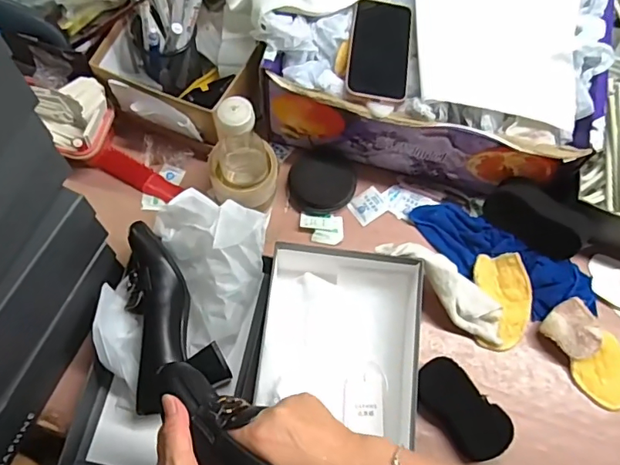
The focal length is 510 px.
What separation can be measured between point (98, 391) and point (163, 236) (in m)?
0.208

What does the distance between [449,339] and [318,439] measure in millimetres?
324

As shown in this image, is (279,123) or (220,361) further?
(279,123)

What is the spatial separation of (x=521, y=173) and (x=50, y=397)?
0.647m

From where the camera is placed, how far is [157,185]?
721 millimetres

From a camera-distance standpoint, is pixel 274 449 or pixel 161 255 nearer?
pixel 274 449

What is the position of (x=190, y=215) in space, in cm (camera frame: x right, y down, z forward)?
(-14.6, -1.9, 60.7)

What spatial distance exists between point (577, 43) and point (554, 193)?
17.8 cm

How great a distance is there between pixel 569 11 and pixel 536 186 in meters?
0.212

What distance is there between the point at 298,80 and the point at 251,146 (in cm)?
9.8

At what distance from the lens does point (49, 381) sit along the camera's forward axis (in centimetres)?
58.1

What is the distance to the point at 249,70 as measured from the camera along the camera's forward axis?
665 mm

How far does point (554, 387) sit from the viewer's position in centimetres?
63.6

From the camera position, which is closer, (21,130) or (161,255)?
(21,130)

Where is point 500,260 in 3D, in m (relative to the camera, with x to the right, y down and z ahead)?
(0.247, 0.039, 0.670)

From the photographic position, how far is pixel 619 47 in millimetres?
752

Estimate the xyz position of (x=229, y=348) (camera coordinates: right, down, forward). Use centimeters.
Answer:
(-10.2, 14.7, 62.1)

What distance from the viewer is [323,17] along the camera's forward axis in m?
0.640

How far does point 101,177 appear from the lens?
2.350 ft

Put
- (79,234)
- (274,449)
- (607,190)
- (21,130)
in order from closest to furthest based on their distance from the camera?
(274,449)
(21,130)
(79,234)
(607,190)

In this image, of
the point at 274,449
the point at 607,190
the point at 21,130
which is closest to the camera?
the point at 274,449

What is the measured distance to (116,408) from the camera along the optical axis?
59.4 centimetres

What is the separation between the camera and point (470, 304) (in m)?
0.636
